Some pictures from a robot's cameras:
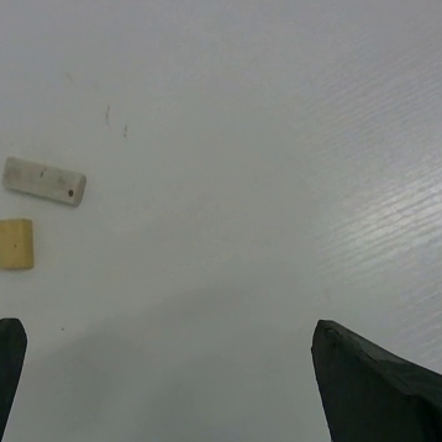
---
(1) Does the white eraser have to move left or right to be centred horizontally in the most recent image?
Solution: right
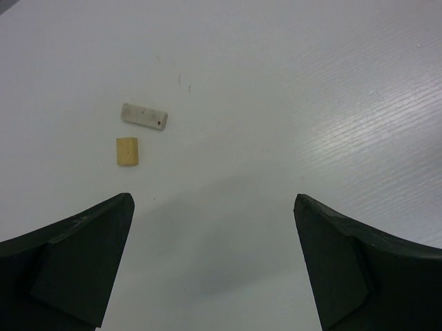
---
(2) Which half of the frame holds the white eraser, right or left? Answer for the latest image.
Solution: left
